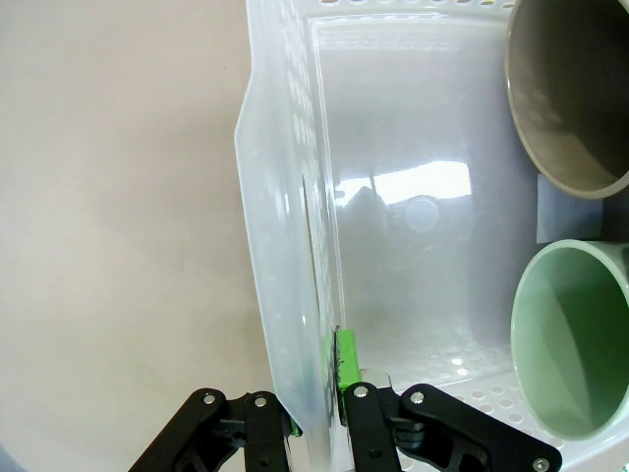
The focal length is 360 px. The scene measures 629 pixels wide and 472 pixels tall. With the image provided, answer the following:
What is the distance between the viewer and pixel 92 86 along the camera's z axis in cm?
15.4

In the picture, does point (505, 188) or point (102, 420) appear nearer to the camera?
point (505, 188)

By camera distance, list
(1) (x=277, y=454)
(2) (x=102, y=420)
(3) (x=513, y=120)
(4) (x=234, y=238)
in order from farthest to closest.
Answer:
(2) (x=102, y=420), (4) (x=234, y=238), (3) (x=513, y=120), (1) (x=277, y=454)

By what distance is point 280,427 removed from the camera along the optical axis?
87 mm

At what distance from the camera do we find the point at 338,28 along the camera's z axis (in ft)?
0.459

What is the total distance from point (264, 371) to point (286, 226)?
0.444 ft

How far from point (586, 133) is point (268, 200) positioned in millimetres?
162

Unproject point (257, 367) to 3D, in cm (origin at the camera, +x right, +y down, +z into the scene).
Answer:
(-3.2, 7.1, 19.0)

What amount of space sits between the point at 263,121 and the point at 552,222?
0.163m

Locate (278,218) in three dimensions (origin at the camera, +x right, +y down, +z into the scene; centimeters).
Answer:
(-0.8, -0.5, 7.9)

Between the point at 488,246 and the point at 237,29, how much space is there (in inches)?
6.27

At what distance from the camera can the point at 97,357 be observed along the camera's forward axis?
0.199 m

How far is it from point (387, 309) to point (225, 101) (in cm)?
12.5

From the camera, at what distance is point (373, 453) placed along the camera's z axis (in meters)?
0.077

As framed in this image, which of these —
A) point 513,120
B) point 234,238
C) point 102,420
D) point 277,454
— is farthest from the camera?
point 102,420

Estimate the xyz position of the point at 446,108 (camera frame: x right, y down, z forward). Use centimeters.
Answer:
(6.0, -6.0, 14.7)

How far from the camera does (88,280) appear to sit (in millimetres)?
184

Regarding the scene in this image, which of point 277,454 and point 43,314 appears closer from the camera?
point 277,454

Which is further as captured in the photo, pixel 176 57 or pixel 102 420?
pixel 102 420

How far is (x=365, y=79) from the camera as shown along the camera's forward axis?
0.477ft

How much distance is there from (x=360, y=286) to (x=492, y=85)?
0.385 feet

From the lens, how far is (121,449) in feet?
0.738

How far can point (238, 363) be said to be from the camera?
0.624 feet
